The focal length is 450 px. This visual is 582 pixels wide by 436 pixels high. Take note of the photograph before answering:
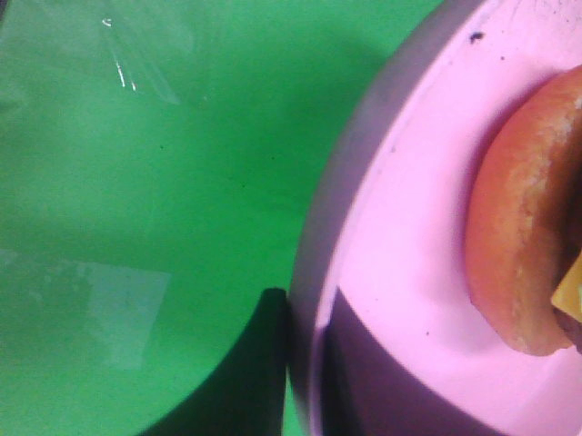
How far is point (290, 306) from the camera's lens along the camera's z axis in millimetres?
103

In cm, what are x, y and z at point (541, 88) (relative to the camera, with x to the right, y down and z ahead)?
(7.4, -3.3, 13.6)

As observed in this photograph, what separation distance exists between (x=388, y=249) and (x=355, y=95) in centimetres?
16.1

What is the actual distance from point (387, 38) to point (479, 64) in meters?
0.16

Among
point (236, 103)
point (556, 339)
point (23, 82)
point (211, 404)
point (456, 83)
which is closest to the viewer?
point (211, 404)

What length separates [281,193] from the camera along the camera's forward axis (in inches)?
10.40

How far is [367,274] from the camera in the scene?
12.3 cm

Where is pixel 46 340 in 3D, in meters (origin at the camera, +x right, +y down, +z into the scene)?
(-0.115, 0.065, 0.216)

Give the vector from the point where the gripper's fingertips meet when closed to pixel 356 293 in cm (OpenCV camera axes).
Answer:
(1.7, -0.6, 0.2)

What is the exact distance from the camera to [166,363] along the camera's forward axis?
266 mm

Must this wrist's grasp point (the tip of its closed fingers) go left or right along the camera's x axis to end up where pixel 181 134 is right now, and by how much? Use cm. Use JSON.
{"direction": "left", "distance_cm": 5.2}

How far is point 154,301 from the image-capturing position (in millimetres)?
243

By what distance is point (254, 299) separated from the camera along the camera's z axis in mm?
285

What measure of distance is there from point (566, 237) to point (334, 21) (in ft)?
0.52

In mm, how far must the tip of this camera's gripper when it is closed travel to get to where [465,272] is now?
64

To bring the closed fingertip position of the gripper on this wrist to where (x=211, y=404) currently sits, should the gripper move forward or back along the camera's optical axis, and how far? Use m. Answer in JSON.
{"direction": "back", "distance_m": 0.053}

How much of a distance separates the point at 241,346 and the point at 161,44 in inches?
5.87

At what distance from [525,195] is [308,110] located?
0.466ft

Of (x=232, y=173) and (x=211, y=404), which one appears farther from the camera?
(x=232, y=173)

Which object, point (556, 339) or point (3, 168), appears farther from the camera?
point (3, 168)

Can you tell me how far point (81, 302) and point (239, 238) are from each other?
0.09 metres

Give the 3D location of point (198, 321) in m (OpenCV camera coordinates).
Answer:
(-0.054, 0.070, 0.267)

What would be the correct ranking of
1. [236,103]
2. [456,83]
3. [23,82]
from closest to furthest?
1. [456,83]
2. [23,82]
3. [236,103]

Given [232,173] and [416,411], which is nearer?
[416,411]

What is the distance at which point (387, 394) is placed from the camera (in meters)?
0.07

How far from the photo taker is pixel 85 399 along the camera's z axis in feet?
0.80

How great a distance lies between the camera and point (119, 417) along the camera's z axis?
26.2 cm
